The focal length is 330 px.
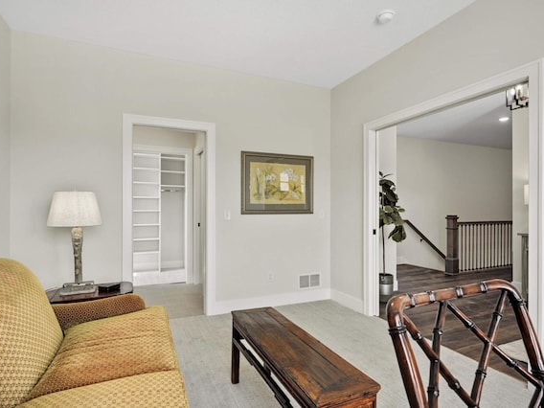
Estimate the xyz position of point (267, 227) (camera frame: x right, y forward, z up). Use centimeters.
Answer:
(-5, 392, -28)

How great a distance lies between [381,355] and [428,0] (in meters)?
2.73

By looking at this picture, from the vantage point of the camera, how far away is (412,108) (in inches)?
119

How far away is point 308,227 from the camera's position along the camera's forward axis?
4.13m

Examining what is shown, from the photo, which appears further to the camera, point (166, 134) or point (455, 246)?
point (455, 246)

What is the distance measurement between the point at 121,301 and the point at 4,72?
2.25 metres

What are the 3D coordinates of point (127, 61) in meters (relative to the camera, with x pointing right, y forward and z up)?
(-1.45, 3.31, 1.43)

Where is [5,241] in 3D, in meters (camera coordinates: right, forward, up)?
(-2.25, 2.79, -0.32)

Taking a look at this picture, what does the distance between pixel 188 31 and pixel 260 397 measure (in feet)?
9.64

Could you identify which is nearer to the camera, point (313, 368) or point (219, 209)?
point (313, 368)

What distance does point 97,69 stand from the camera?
3.19 meters

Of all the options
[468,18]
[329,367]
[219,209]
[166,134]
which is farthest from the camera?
[166,134]

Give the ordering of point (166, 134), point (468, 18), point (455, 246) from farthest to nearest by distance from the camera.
1. point (455, 246)
2. point (166, 134)
3. point (468, 18)

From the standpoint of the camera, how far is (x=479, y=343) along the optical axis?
284cm

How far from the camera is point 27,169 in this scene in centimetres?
295

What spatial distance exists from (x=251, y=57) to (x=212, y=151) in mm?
1071

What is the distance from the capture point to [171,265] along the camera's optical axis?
613 centimetres

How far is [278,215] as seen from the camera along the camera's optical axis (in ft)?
13.0

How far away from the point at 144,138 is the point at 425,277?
5203 millimetres

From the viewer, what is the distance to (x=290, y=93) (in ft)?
13.3

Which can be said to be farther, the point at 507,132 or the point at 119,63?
the point at 507,132

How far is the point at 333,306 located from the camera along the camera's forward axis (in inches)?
154

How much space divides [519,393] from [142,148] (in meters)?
4.93
